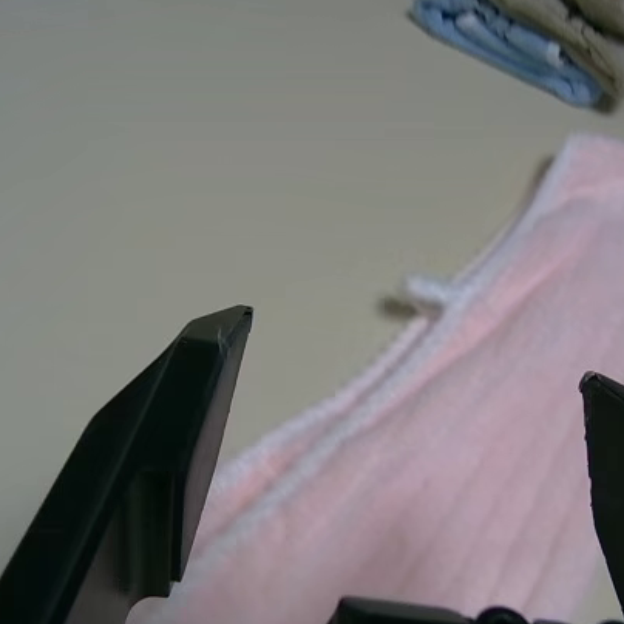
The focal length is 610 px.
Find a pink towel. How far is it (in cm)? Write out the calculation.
Position in the image: (431, 485)
Edges: (353, 381), (575, 605)
Apparent size = √((575 - 353)² + (605 - 381)²) = 315 px
Actual size ≈ 12.9 cm
Depth = focal length · actual size / apparent size = 610 · 12.9 / 315 = 25.0 cm
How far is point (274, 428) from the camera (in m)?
0.262
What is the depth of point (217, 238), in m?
0.330
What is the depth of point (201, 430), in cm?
8.6
